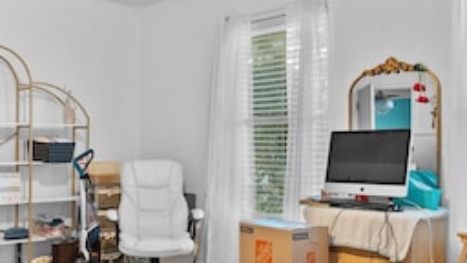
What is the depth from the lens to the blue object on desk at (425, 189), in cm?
383.2
